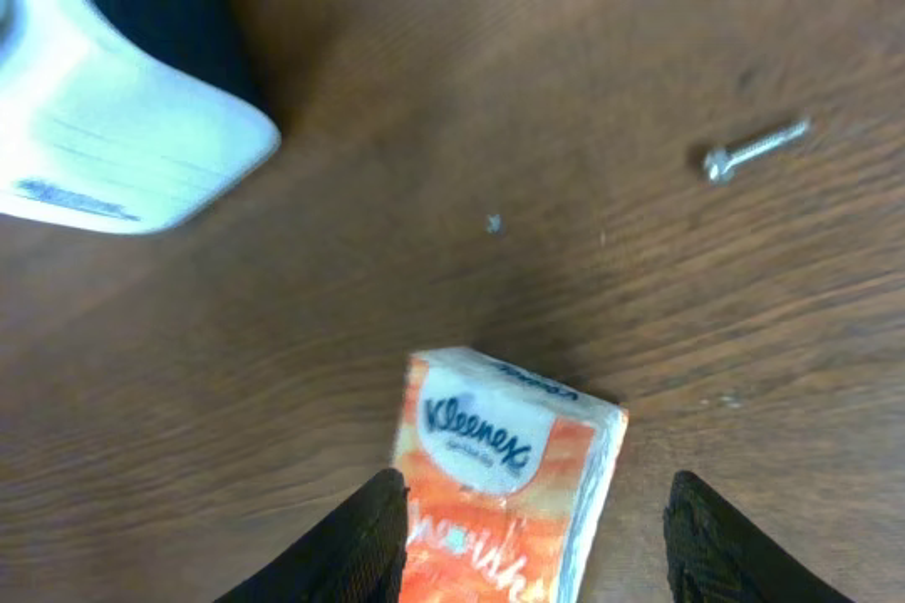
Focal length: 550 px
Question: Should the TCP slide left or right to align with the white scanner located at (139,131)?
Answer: I'm going with left.

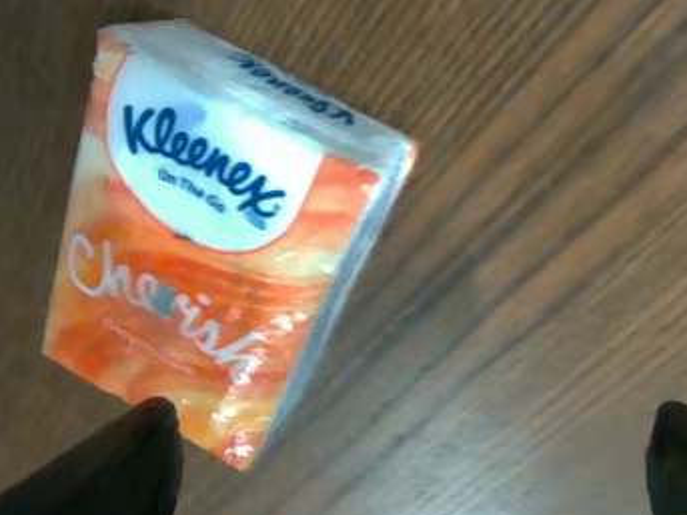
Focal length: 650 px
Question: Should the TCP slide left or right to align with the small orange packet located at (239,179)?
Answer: I'm going with left.

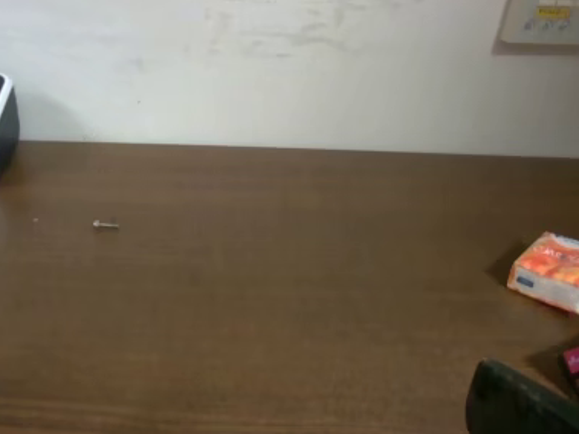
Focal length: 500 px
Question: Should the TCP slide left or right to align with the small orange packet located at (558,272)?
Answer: I'm going with right.

